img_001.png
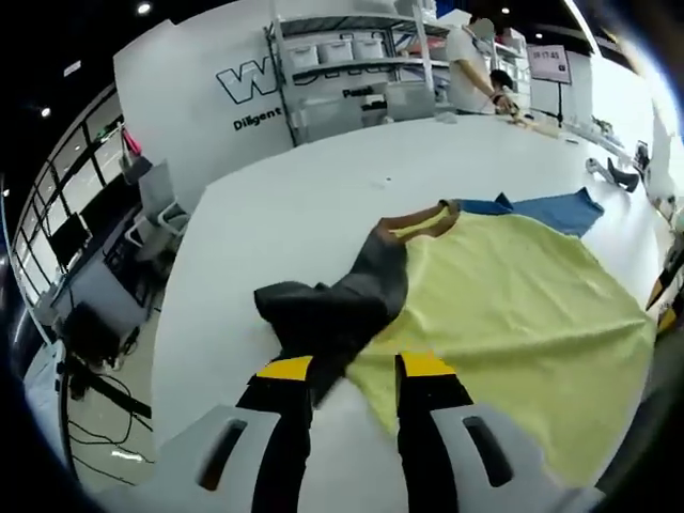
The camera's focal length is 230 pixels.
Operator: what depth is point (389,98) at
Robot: Roughly 1.779m from the viewpoint.
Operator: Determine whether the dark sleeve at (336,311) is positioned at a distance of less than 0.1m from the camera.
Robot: no
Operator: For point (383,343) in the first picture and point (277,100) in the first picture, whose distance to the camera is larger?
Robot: That's point (277,100) in the first picture.
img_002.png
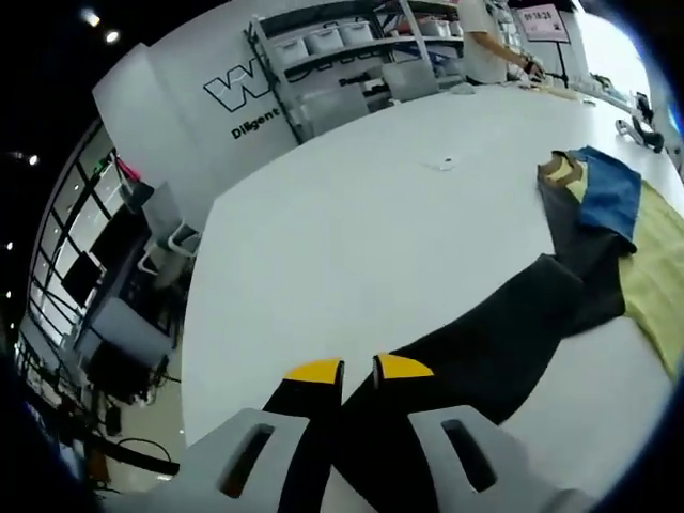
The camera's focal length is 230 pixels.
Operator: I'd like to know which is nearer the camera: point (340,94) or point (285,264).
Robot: Point (285,264) is closest.
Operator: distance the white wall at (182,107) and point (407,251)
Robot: Around 2.505m, point to point.
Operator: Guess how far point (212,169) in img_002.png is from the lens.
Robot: About 1.882m from the camera.
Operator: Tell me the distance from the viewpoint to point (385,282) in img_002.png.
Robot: Around 0.199m.
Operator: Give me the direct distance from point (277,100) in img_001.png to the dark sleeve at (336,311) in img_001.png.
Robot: About 2.575m.
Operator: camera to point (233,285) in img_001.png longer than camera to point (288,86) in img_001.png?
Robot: no
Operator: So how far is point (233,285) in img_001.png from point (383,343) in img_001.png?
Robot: Best guess: 0.218m.
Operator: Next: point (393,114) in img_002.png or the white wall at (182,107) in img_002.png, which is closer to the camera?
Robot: Should be point (393,114) in img_002.png.
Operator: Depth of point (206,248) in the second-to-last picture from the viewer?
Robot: It's about 0.382m away.
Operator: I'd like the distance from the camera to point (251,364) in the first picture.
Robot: The depth is 0.194m.
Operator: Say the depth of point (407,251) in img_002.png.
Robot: Somewhere near 0.215m.
